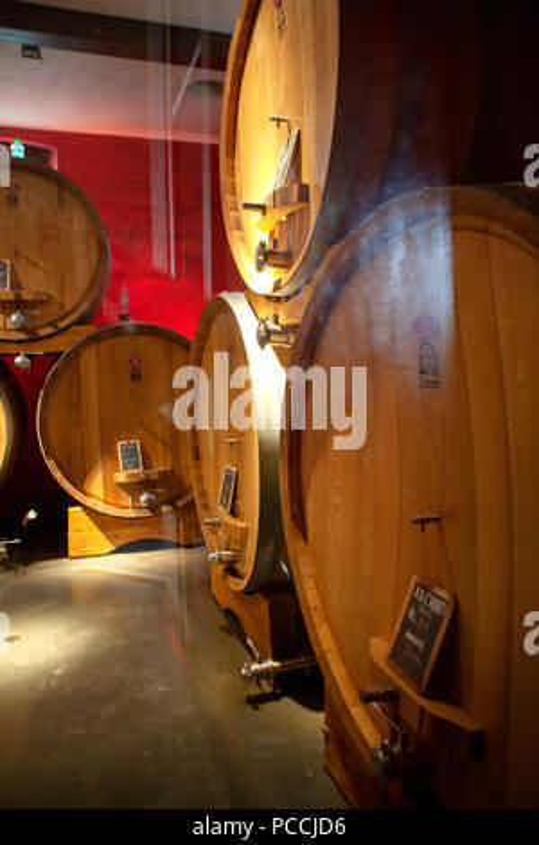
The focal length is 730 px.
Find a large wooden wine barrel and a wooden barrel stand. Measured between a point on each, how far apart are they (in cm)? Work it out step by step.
Large wooden wine barrel: at (238, 444), depth ≈ 350.4 cm
Wooden barrel stand: at (265, 615), depth ≈ 339.5 cm
Offset in the image plane ≈ 79.7 cm
Depth offset = 350.4 - 339.5 = 10.9 cm
Straight-line distance = √(offset in the image plane² + depth offset²) = √(79.7² + 10.9²) = 80.4 cm
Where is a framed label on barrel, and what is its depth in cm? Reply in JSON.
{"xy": [421, 631], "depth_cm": 191.8}
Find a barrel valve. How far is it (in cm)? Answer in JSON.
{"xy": [394, 748], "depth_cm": 200.1}
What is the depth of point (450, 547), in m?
1.871
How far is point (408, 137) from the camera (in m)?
2.182
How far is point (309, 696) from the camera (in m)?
3.298
